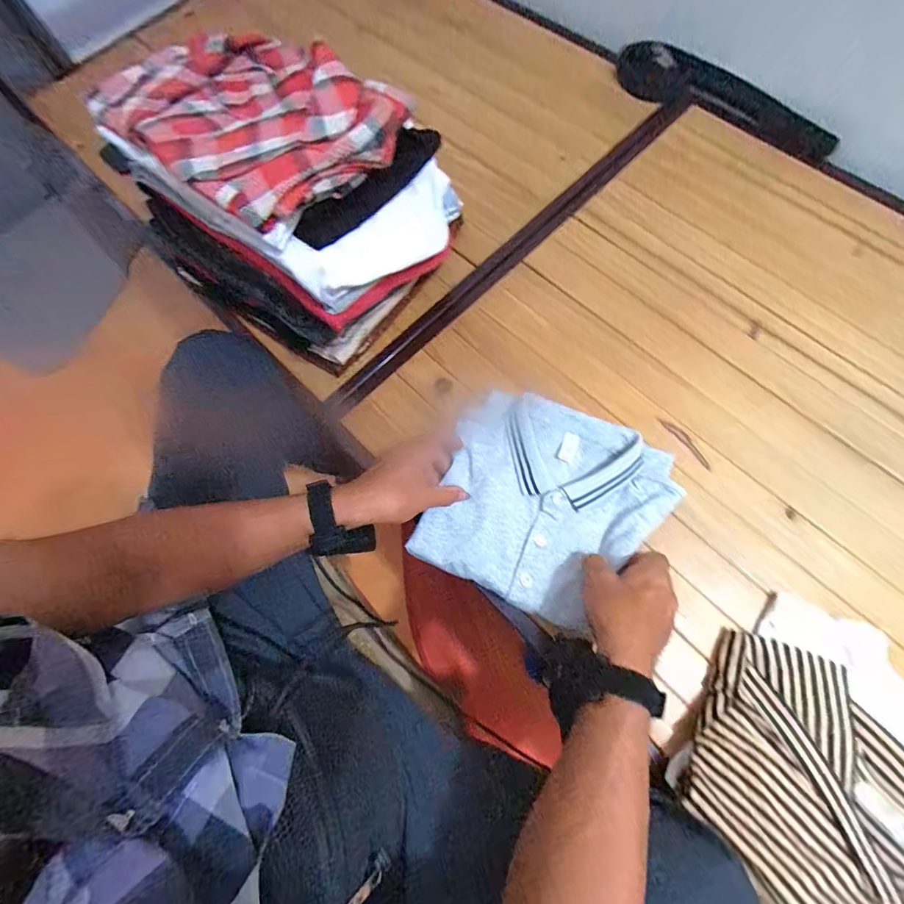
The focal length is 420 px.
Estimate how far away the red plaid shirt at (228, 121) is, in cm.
39.9
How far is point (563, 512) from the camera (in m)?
0.46
